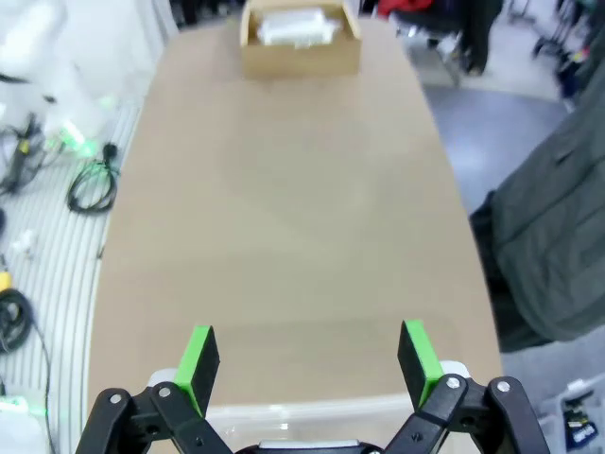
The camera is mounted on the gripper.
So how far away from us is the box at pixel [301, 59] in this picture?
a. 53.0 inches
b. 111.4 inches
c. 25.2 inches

c

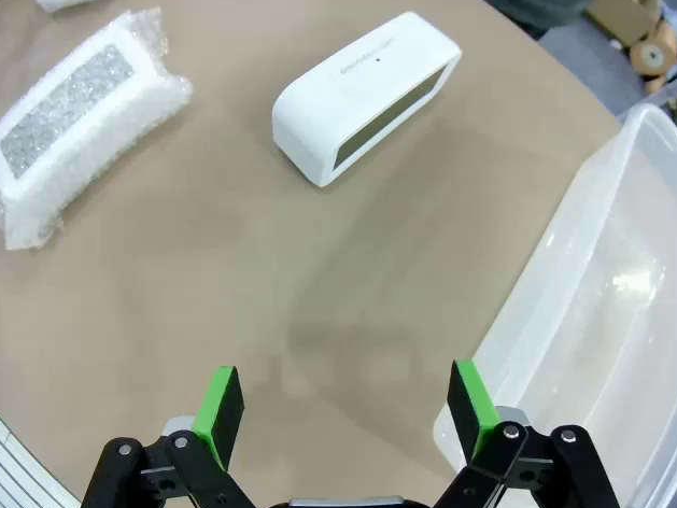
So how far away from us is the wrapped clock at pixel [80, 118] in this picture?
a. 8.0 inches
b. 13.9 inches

a

